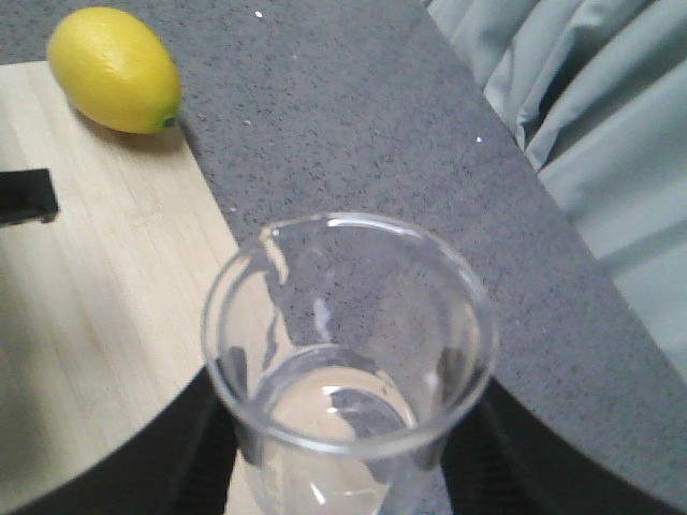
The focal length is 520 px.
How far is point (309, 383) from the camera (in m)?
0.13
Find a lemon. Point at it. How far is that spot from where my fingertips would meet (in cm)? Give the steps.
Where the fingertips would meet: pixel (350, 389), depth ≈ 11.7 cm
Lemon: pixel (113, 69), depth ≈ 30.0 cm
Ahead = object depth - fingertip depth = 30.0 - 11.7 = 18.3 cm
Right of the fingertips ≈ -13.3 cm
Down from the fingertips ≈ -13.2 cm
Total distance = √(ahead² + right² + down²) = √(18.3² + (-13.3)² + (-13.2)²) = 26.2 cm
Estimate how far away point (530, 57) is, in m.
0.50
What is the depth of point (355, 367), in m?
0.13
